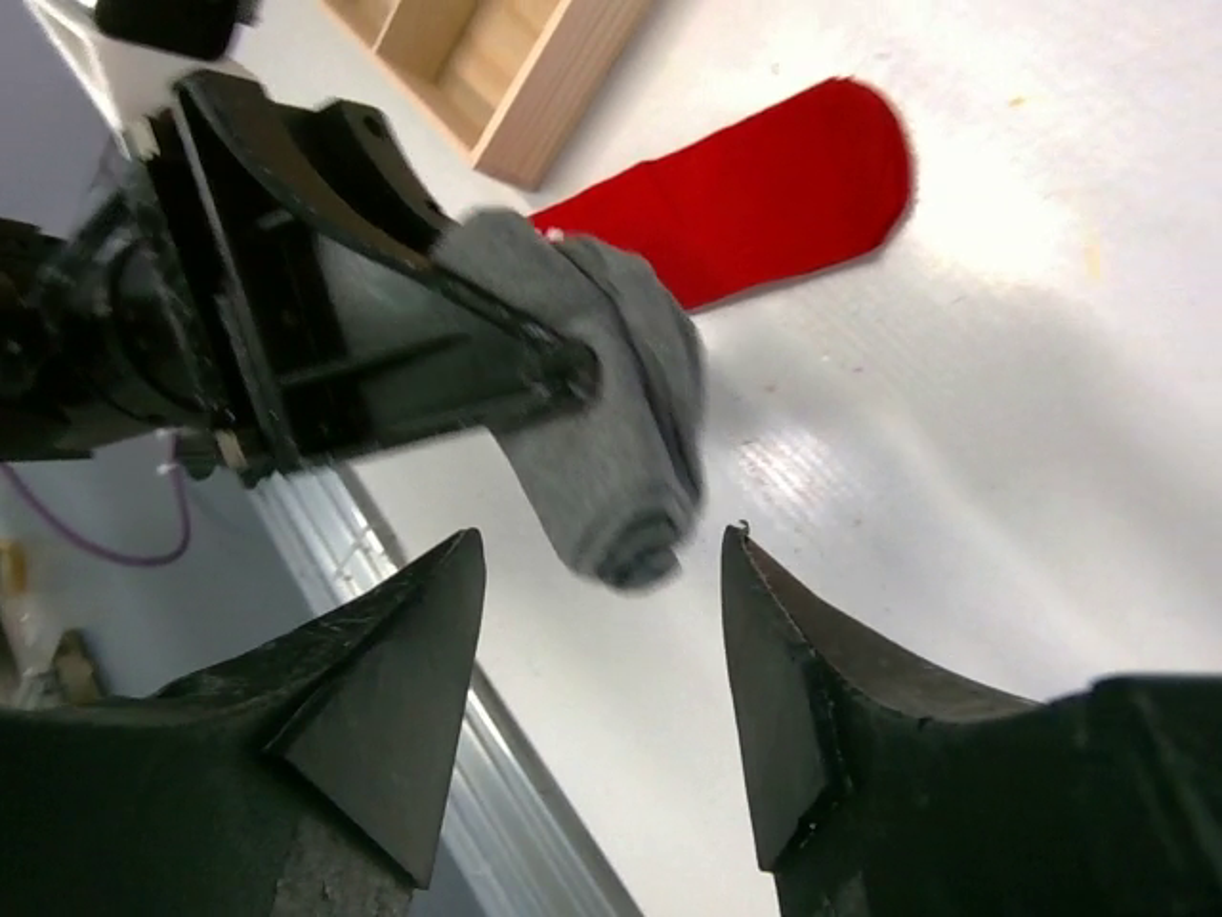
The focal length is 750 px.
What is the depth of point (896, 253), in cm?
31.9
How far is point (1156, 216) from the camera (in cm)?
26.9
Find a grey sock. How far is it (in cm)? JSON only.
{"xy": [608, 472], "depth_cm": 17.7}
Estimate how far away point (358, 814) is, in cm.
8.2
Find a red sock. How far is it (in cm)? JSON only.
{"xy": [791, 191], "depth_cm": 33.7}
